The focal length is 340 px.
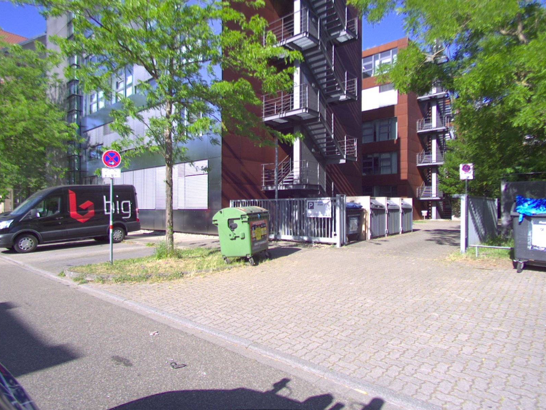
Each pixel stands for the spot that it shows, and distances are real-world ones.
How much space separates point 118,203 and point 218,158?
4.77m

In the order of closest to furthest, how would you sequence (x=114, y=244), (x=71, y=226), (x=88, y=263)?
(x=88, y=263), (x=71, y=226), (x=114, y=244)

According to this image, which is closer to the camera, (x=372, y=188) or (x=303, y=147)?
(x=303, y=147)

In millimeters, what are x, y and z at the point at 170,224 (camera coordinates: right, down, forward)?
(-2641, 497, 8732)

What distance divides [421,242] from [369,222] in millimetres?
1960

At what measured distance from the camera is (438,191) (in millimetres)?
34425

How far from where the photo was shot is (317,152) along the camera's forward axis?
1768cm

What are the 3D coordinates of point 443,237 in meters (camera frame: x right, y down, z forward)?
(7.24, 1.35, 14.53)

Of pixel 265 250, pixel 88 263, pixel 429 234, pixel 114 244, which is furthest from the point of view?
pixel 429 234

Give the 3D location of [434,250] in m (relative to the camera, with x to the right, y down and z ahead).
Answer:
(5.02, 1.36, 10.61)

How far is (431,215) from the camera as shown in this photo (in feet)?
124

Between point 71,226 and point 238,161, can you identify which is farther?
point 238,161

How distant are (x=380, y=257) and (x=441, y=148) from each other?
3060 centimetres

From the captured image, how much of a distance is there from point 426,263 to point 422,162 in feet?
97.6

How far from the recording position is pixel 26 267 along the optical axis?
9518 mm

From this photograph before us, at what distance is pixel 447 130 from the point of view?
33240 millimetres

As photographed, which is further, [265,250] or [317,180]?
[317,180]

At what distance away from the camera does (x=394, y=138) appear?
33536 mm

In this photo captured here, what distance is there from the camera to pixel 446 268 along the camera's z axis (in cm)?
769

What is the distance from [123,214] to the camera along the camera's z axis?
14846 millimetres

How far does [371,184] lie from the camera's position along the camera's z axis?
34.4 m

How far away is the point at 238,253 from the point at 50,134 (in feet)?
65.7

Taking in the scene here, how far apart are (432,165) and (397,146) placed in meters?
3.99
